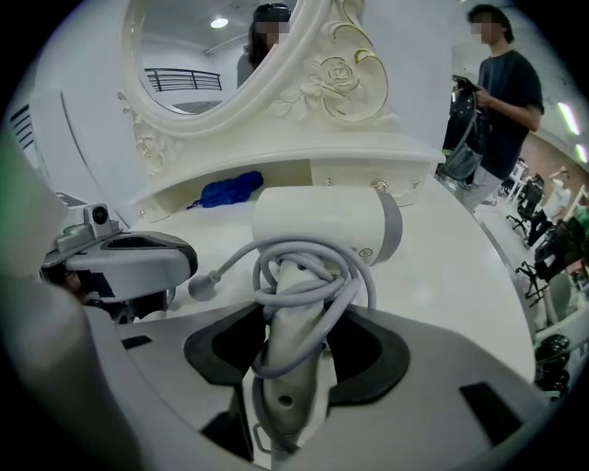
So how far is the surface at (395, 194) from the surface at (340, 224)? [centimetres] 14.3 centimeters
So how far is the surface at (351, 162) from the surface at (202, 151)? [centimetres] 33.0 centimeters
So how far is the surface at (293, 177) from the surface at (406, 307)? [centimetres] 27.6 centimeters
Estimate the distance from the camera to the surface at (406, 307). [centimetres] 10.0 centimeters
Can you tell if the surface at (307, 205) is more than 13 centimeters away from the camera? Answer yes or no. No
please estimate depth for the surface at (202, 151)
[centimetres] 26.3 centimeters
Is the surface at (340, 224) nearer to the camera than the surface at (293, 177), or the other way round? The surface at (340, 224)
camera to the surface at (351, 162) distance pls
[centimetres] 15.1 centimeters
